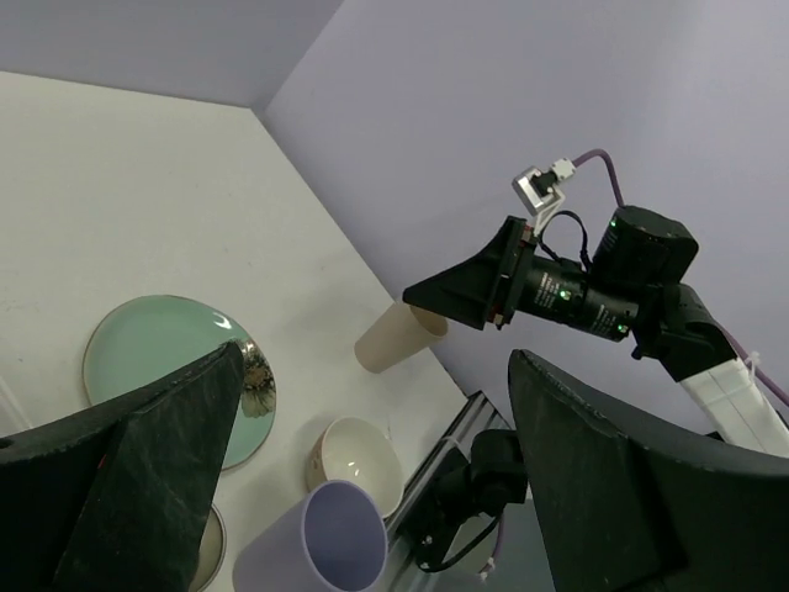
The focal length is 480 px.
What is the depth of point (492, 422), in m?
0.889
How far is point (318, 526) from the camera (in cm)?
43.5
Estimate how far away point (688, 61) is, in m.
0.673
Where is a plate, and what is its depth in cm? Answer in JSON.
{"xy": [152, 336], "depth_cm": 50.0}
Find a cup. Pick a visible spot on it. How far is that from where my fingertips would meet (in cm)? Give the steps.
Where the fingertips would meet: at (373, 356), depth: about 14.9 cm
Cup: at (327, 543), depth: about 43.6 cm
Ahead = object depth - fingertip depth = 43.6 - 14.9 = 28.7 cm
Right of the fingertips: about -5.4 cm
Down from the fingertips: about 20.4 cm
Distance = sqrt(ahead^2 + right^2 + down^2) = sqrt(28.7^2 + (-5.4)^2 + 20.4^2) = 35.6 cm
